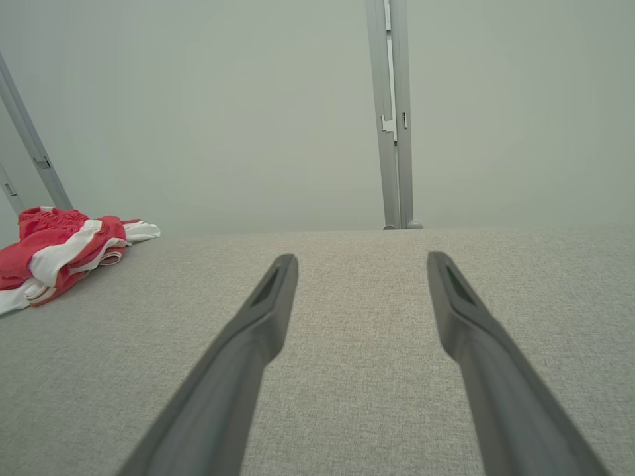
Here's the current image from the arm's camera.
Q1. Which is the more faraway one, the spot at (78, 121) or the spot at (378, 30)?
A1. the spot at (78, 121)

Q2. Hey, which is nearer the camera, the spot at (426, 125) or the spot at (596, 442)?
A2. the spot at (596, 442)

Q3. Give me the range from the camera to the spot at (74, 194).
A3. 103.2 centimetres

Q4. depth from camera for the spot at (396, 143)
A4. 73.0 centimetres

Q5. Depth to the spot at (45, 133), please.
A5. 95.8 centimetres

Q6. How far would I have to move to get from the spot at (45, 133) to the spot at (426, 125) in a straight line?
A6. 103.2 centimetres

Q7. If you stretched a string from the spot at (74, 194) straight to the spot at (78, 121), how long would it be?
A7. 23.4 centimetres

